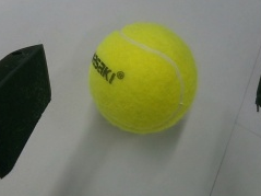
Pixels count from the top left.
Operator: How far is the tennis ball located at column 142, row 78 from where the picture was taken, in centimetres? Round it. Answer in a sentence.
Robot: The camera sees the tennis ball located at column 142, row 78 at a depth of 12 centimetres.
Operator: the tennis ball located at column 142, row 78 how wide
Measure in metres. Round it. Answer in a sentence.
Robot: The true width of the tennis ball located at column 142, row 78 is 0.06 metres.
